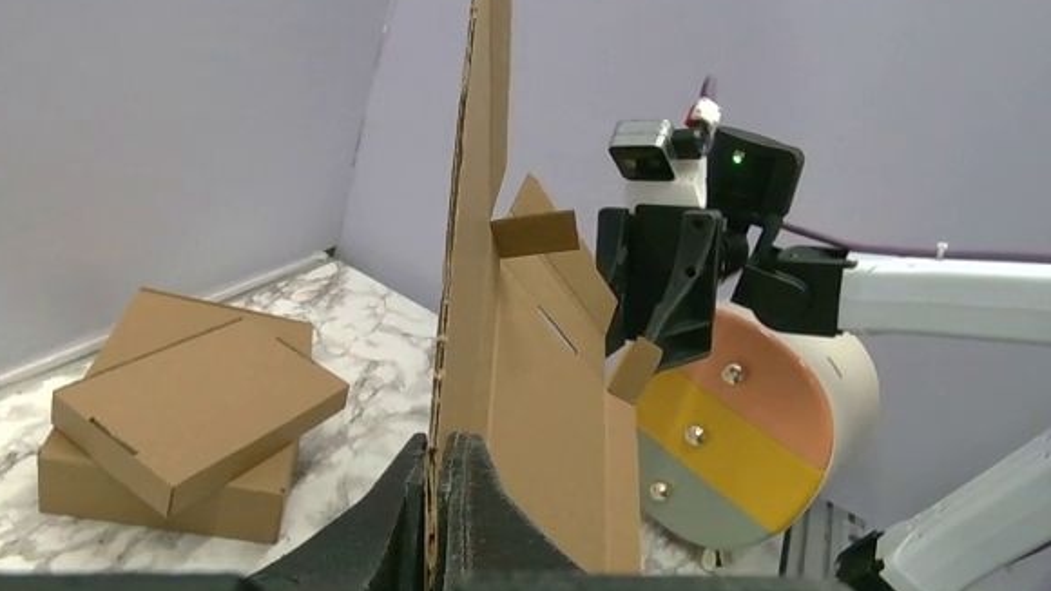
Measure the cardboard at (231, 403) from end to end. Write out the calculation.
Physical span ≈ 20.5 cm
Edges: (96, 460), (320, 367)
Span in the image = √((320 − 96)² + (460 − 367)²) = 243 px
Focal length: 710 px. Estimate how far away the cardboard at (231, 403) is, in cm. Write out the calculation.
Depth = focal length × physical span ÷ span in the image = 710 × 20.5 ÷ 243 = 59.9 cm
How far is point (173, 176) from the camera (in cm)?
74.3
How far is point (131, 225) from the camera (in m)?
0.725
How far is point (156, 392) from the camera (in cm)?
56.6
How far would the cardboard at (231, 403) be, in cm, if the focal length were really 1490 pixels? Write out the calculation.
Depth = focal length × physical span ÷ span in the image = 1490 × 20.5 ÷ 243 = 125.7 cm
